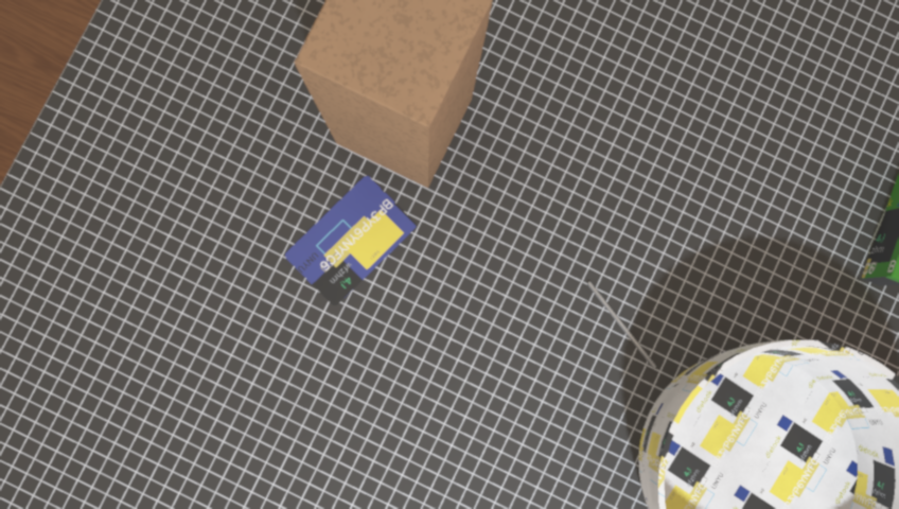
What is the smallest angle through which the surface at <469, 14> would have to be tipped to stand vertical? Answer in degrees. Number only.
90
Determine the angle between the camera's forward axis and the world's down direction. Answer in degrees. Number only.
5
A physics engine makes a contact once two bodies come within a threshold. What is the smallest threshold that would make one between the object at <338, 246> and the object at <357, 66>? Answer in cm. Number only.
1
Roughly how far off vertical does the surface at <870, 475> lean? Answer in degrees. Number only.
10
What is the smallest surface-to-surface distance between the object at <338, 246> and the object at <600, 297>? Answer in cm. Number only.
13
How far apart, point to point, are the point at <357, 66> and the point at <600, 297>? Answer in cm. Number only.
28
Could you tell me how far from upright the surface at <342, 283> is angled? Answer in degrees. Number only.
90
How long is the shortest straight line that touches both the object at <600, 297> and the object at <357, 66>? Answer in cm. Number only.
14
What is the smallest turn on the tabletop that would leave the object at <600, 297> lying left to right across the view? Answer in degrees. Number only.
52
